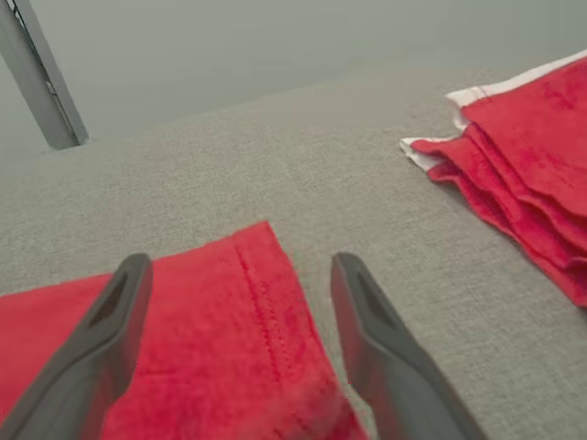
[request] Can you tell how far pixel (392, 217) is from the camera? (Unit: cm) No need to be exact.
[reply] 22 cm.
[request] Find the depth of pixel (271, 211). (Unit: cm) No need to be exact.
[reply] 23 cm.
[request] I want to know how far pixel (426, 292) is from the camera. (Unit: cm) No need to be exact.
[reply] 18 cm.
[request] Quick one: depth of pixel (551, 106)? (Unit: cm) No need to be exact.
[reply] 24 cm.
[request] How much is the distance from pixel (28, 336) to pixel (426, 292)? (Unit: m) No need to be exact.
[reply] 0.16 m.
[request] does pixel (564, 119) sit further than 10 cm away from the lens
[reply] Yes.
